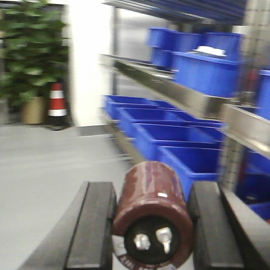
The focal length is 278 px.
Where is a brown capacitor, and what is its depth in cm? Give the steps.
Location: (153, 216)
Opposite edges: (115, 215), (189, 215)
Size in the image = 189 - 115 = 74 px
Real size ≈ 2.6 cm
Distance from the camera = focal length × real size / size in the image = 278 × 2.6 / 74 = 9.8 cm
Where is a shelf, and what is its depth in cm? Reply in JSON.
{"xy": [197, 101], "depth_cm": 113.7}
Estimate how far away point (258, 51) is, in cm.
92.0
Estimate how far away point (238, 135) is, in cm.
93.6
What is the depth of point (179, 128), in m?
1.959
